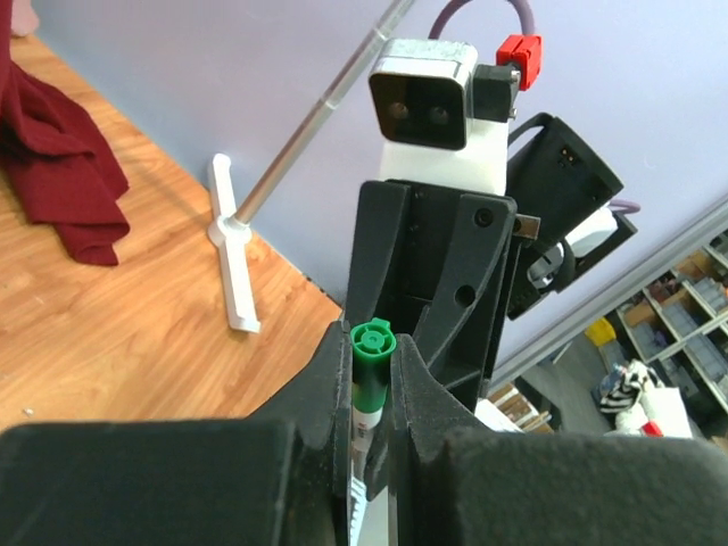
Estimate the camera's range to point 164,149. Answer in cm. Roughly 84.8 centimetres.
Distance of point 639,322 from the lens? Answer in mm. Roughly 5073 millimetres.
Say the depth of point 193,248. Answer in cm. Roughly 66.7 centimetres.
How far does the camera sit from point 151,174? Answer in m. Roughly 0.712 metres.
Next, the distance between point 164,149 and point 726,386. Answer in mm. Roughly 4808 millimetres.
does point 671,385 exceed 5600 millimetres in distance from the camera No.
